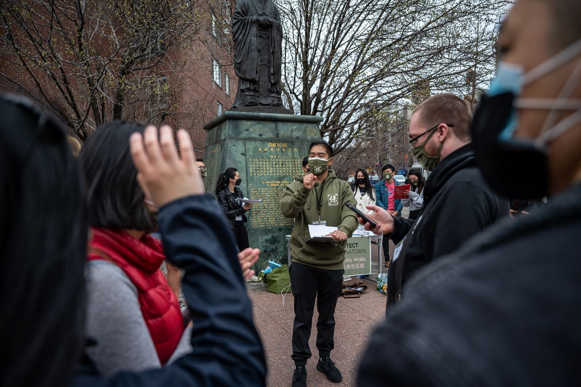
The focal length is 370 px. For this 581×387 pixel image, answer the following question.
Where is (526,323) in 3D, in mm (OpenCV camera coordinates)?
(308, 169, 490)

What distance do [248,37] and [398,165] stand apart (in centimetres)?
4623

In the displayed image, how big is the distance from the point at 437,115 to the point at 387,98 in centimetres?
1098

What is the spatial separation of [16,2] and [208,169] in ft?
16.5

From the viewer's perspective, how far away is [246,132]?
24.6 feet

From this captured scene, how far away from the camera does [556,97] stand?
2.17 feet

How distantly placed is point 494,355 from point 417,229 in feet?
5.59

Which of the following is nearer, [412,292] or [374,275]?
[412,292]

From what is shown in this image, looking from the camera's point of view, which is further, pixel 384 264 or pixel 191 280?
pixel 384 264

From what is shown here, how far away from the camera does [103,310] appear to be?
0.97 meters

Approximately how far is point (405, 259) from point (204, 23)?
41.4 ft

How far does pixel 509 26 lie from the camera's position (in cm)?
73

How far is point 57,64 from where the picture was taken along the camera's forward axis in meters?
7.55

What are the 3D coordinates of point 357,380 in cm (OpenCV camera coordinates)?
(11, 30, 60)

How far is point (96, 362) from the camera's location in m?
0.94

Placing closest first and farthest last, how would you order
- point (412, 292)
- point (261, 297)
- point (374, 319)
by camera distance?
point (412, 292) < point (374, 319) < point (261, 297)

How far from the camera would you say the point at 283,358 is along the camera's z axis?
150 inches

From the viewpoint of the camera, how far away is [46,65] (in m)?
7.28

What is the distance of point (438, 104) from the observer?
2309 millimetres

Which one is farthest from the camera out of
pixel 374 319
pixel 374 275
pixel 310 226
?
pixel 374 275

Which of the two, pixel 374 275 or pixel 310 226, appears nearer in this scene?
pixel 310 226

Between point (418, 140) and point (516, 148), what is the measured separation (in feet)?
5.44

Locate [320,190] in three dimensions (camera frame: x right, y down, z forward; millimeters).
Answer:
(328, -31, 4012)
